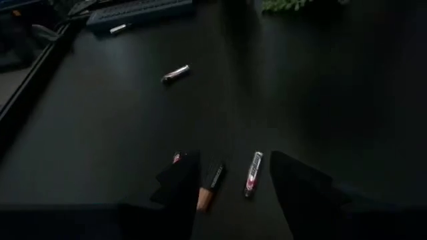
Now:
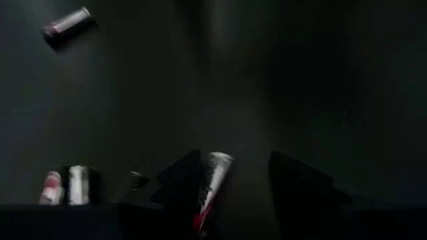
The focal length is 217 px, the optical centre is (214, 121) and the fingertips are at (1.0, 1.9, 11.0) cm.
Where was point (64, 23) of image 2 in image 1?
[175, 73]
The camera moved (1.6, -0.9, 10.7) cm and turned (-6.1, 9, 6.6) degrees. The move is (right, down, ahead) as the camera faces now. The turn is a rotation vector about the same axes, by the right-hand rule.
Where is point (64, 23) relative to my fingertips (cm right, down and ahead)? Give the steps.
In image 1: (175, 73)
Lens distortion: small
With the camera's turn undone = (175, 73) rotated by (6.1, -9, -6.6) degrees = (130, 53)
Shift in x = 130 − 64 = 66 px
Pixels from centre = 130 − 214 = -84 px
Depth = (focal length × move right − pixels from centre × move ahead) / shift = (217 × 1.6 − (-84) × 10.7) / 66 = (347.2 − (-898.8)) / 66 = 1246 / 66 = 18.9 cm
Right of the camera ≈ -13.3 cm
Down from the camera ≈ -8.8 cm
From the fingertips = (right, down, depth) − fingertips = (-13.3, -8.8, 18.9) − (1.0, 1.9, 11.0) = (-14.3, -10.7, 7.9) cm
Would the fingertips close on that exact spot? no
